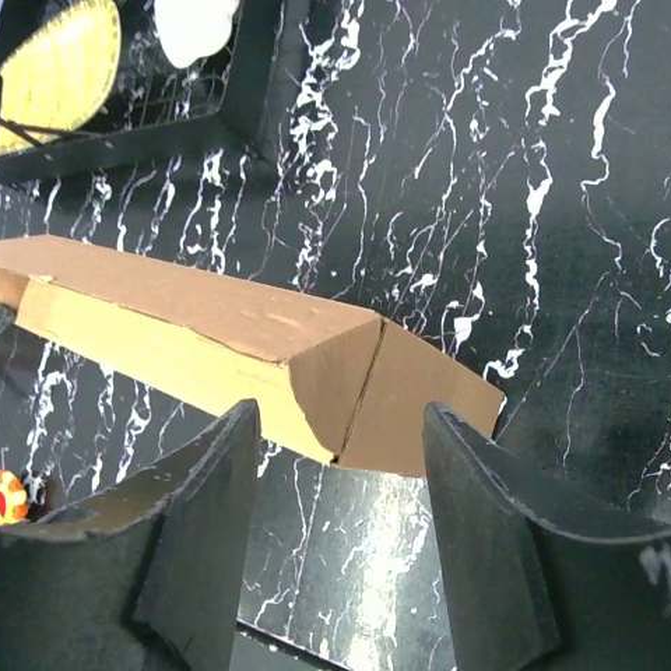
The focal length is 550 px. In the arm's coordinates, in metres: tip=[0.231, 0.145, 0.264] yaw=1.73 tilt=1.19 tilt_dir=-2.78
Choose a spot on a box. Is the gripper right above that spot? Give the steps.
Box: pixel (343, 380)
Spot straight below the gripper: (515, 460)
Error right in the picture ≈ -0.019 m
Error up in the picture ≈ 0.017 m
Picture right, in the arm's axes = (cos(yaw), sin(yaw)) = (cos(1.73), sin(1.73)) = (-0.159, 0.987)
Picture up, in the arm's axes = (-sin(yaw), cos(yaw)) = (-0.987, -0.159)
Move = error right × picture right + error up × picture up = -0.019 × (-0.159, 0.987) + 0.017 × (-0.987, -0.159) = (-0.014, -0.021) m
New position = tip + move = (0.231, 0.145) + (-0.014, -0.021) = (0.217, 0.124) m
Distance to move = √((-0.014)² + (-0.021)²) = 0.025 m
Lined up (within 0.02 m)? 0.025 ≥ 0.02, so no
